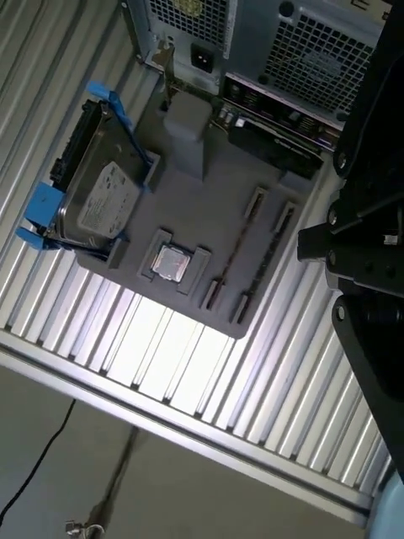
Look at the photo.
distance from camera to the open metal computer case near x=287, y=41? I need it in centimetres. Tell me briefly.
25.4 cm from the camera.
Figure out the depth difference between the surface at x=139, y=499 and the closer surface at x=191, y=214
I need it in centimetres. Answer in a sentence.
The surface at x=139, y=499 is farther by 79.0 cm.
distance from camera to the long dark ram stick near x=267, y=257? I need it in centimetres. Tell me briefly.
Roughly 36.7 cm.
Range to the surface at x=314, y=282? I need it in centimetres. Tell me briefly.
Roughly 37.8 cm from the viewpoint.
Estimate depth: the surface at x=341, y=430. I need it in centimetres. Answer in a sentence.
It's 37.7 cm away.
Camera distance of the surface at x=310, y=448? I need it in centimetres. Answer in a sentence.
It's 37.6 cm away.
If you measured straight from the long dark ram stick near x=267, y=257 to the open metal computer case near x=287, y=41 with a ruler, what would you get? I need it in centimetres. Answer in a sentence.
It comes to 19.8 cm.
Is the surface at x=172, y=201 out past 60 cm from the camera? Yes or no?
No.
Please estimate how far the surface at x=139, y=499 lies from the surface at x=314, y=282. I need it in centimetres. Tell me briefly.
roughly 117.1 cm
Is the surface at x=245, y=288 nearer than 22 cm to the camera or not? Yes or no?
No.
